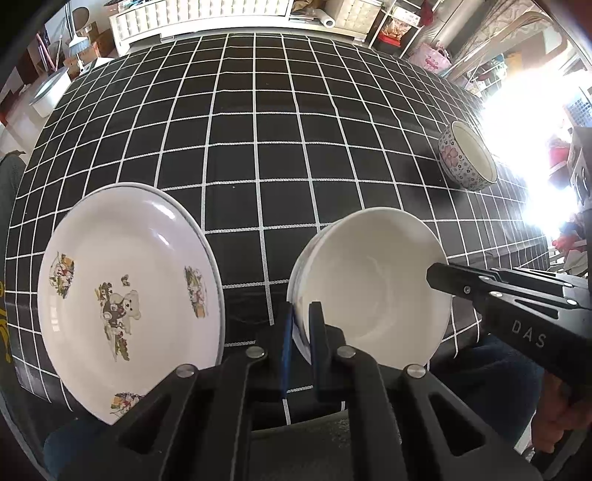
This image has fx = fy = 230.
Input: Of the spot at pixel (x=377, y=238) and the spot at pixel (x=282, y=164), which lies nearer to the camera? Reply in plain English.
Output: Going with the spot at pixel (x=377, y=238).
Input: Judging by depth only, is the spot at pixel (x=250, y=362) nearer to the viewer than the spot at pixel (x=330, y=172)?
Output: Yes
Input: How far back from the lens is the spot at pixel (x=378, y=241)? Reply in plain English.
Output: Depth: 14.6 cm.
Input: How far away from the viewer does the spot at pixel (x=282, y=200) sit? Reply in plain English.
Output: The camera is 20.2 cm from the spot at pixel (x=282, y=200).
Input: Is the spot at pixel (x=430, y=277) out past 20 cm from the camera?
Output: No
